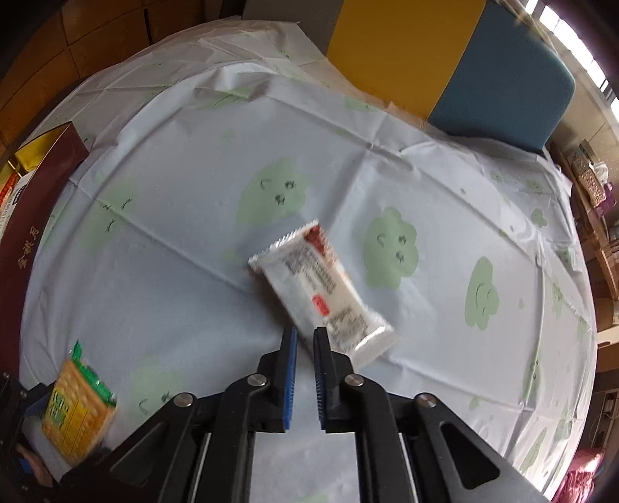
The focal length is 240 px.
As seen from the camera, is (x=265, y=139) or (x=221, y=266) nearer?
(x=221, y=266)

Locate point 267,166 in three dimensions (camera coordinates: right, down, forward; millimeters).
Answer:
(-28, -79, 170)

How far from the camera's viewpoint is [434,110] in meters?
0.52

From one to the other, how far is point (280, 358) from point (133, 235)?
0.14 m

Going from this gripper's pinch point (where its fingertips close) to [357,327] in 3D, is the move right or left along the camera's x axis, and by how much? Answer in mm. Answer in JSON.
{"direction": "right", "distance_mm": 30}

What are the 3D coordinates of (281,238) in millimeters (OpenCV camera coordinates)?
(-14, -21, 153)

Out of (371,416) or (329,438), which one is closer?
(371,416)

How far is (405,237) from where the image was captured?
0.17 metres

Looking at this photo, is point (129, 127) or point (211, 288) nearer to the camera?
point (211, 288)

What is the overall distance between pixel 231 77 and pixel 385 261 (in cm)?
27.5

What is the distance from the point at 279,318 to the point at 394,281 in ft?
0.27

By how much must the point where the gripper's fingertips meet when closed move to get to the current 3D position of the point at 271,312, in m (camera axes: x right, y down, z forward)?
(-0.020, -0.012, 0.008)

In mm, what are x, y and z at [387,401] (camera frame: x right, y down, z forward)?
(26, 42, 64)

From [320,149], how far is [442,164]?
0.14m

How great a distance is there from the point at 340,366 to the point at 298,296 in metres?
0.06

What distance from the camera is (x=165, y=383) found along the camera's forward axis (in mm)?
113

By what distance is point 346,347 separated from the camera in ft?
0.42

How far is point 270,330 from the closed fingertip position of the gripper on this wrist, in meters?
0.02

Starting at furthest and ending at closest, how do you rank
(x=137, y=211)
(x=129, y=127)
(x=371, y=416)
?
1. (x=129, y=127)
2. (x=137, y=211)
3. (x=371, y=416)

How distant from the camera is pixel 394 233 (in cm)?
16.7

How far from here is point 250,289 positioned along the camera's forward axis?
140mm

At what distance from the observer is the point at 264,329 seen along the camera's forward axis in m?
0.13

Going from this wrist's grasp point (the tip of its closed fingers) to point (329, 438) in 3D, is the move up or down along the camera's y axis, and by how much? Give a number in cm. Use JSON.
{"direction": "down", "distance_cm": 6.5}

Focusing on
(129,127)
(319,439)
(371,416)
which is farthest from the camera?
(129,127)

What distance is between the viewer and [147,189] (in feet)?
0.49

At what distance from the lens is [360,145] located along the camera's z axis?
190 millimetres

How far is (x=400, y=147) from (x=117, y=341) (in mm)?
285
